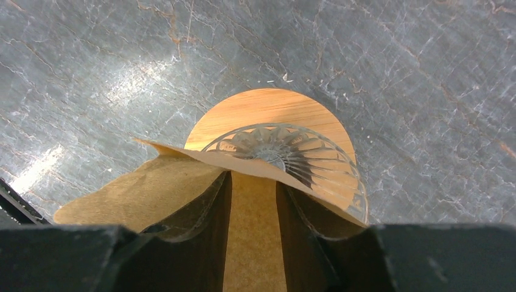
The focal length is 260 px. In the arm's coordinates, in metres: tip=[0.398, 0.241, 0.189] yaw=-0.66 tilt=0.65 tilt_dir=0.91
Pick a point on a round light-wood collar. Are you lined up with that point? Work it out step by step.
Round light-wood collar: pixel (268, 109)
Spot straight below the gripper: (253, 164)
Error right in the picture: about 0.010 m
Error up in the picture: about 0.036 m
Picture right, in the arm's axes = (cos(yaw), sin(yaw)) = (cos(-0.66), sin(-0.66)) = (0.790, -0.613)
Picture up, in the arm's axes = (-sin(yaw), cos(yaw)) = (0.613, 0.790)
Move = error right * picture right + error up * picture up = 0.010 * (0.790, -0.613) + 0.036 * (0.613, 0.790) = (0.030, 0.022) m
Target = tip + move = (0.398, 0.241) + (0.030, 0.022) = (0.428, 0.263) m
Length of the move = sqrt(0.030^2 + 0.022^2) = 0.037 m
Lined up (within 0.02 m)? 0.037 >= 0.02, so no
